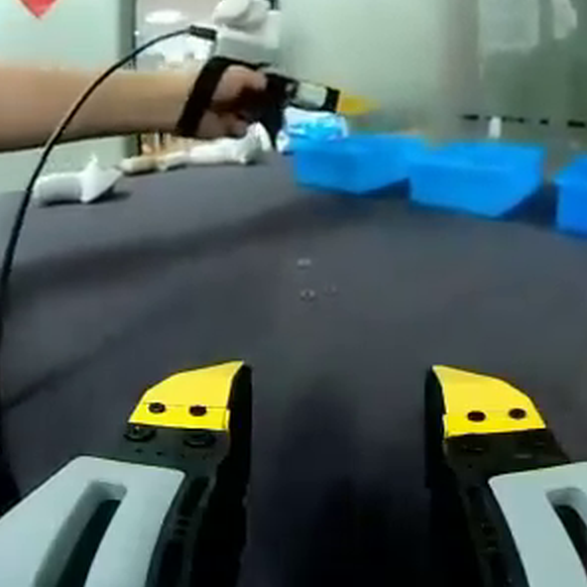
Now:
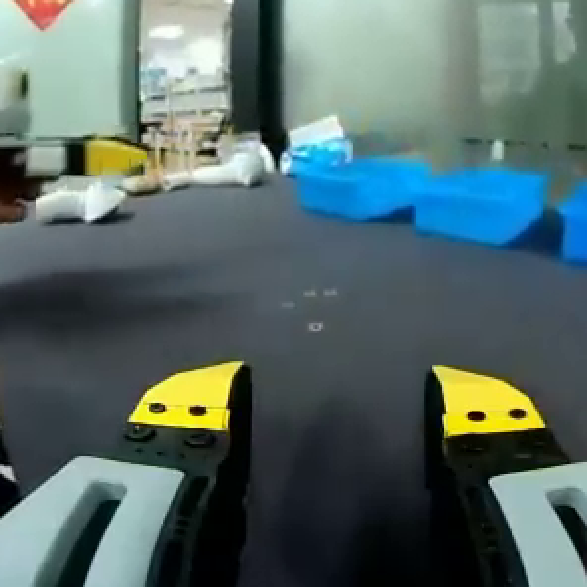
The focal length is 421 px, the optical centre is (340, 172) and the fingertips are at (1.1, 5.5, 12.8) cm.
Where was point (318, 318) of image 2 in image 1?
[311, 288]
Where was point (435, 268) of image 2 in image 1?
[431, 242]
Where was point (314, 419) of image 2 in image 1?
[307, 389]
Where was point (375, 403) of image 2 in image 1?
[375, 386]
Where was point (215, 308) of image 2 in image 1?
[213, 288]
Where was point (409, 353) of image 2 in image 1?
[405, 325]
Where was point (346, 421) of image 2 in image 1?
[343, 402]
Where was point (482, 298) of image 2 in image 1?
[477, 268]
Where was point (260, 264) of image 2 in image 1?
[256, 239]
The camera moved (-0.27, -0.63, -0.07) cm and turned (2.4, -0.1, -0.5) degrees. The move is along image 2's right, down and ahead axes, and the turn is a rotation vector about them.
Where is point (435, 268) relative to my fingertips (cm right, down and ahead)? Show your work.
In image 1: (431, 242)
Lens distortion: small
With the camera's turn undone = (431, 242) rotated by (-2.4, 0.1, 0.5) degrees = (432, 261)
Parallax in y = 261 - 268 = -7 px, too small to triangulate
Depth ≈ 35.3 cm
Right of the camera ≈ 8.3 cm
Down from the camera ≈ 8.4 cm
Offset = (right, down, depth) - fingertips = (8.3, 8.4, 35.3) - (1.1, 5.5, 12.8) = (7.2, 2.9, 22.5) cm
Is that point where the fingertips would close? no
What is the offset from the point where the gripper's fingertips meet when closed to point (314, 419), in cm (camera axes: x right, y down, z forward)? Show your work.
In image 1: (307, 389)
Lens distortion: too large to triangulate
Depth ≈ 16.9 cm
Right of the camera ≈ -1.2 cm
Down from the camera ≈ 11.3 cm
Offset = (right, down, depth) - fingertips = (-1.2, 11.3, 16.9) - (1.1, 5.5, 12.8) = (-2.3, 5.8, 4.1) cm
Is that point where the fingertips would close? no
